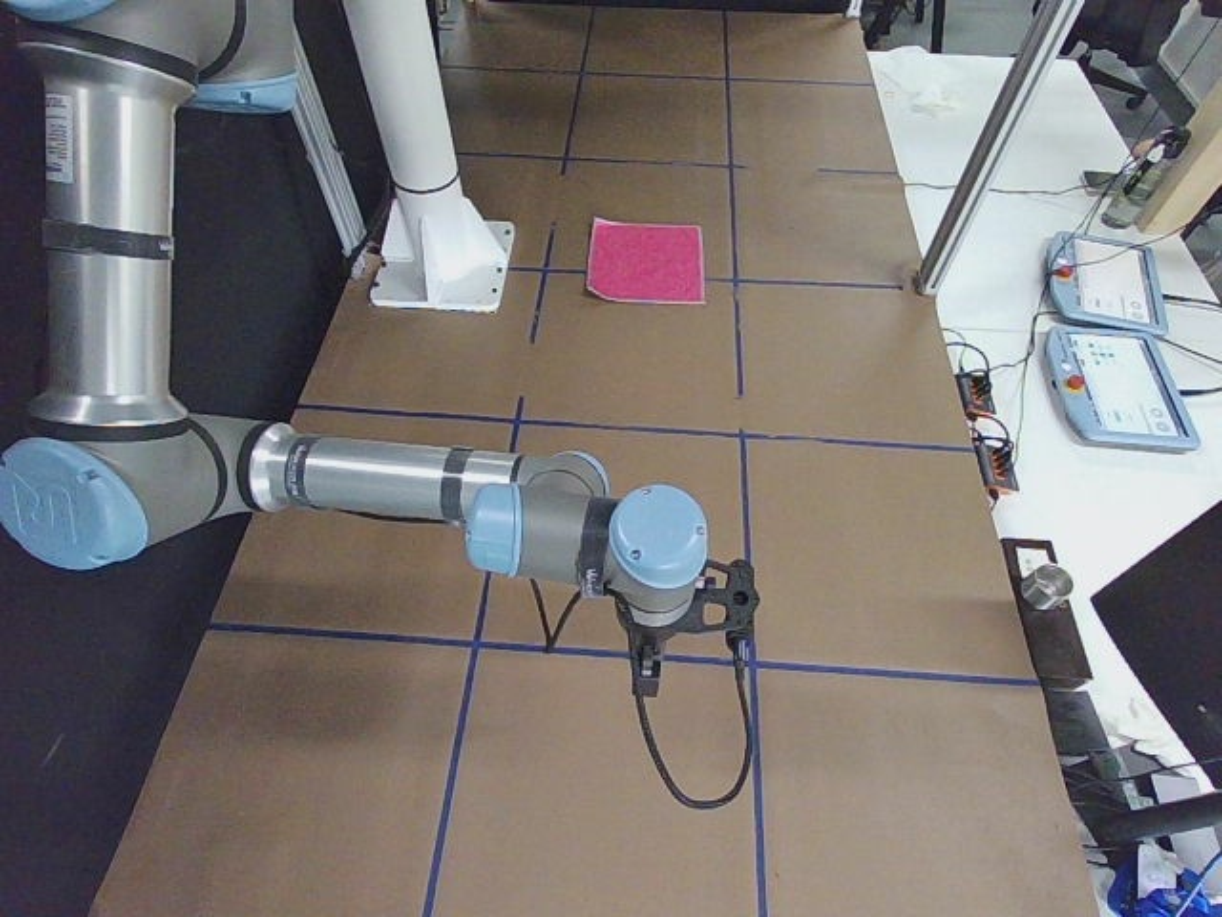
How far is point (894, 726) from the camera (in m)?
0.958
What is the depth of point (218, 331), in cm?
115.8
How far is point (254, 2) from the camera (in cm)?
62.1
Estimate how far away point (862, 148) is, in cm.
174.5
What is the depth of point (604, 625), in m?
1.036
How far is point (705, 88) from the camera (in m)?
1.896
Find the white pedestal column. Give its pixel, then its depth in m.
(400, 65), 1.084 m
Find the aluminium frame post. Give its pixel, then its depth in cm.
(1045, 33), 102.3 cm
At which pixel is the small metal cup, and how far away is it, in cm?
(1043, 587), 107.9 cm
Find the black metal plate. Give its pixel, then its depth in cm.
(1054, 640), 106.3 cm
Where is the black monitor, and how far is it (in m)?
(1161, 619), 0.894 m
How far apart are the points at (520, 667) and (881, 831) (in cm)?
51.1
